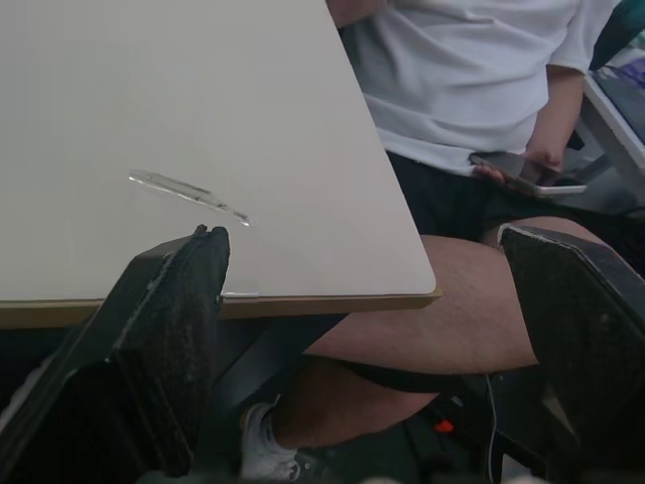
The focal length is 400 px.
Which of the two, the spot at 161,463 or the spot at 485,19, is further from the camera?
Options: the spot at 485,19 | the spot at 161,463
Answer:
the spot at 485,19
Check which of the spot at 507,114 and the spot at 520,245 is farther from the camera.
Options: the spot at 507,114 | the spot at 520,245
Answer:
the spot at 507,114
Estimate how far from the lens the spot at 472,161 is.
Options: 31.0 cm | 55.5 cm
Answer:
55.5 cm
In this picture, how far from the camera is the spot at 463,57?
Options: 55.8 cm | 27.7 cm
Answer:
55.8 cm
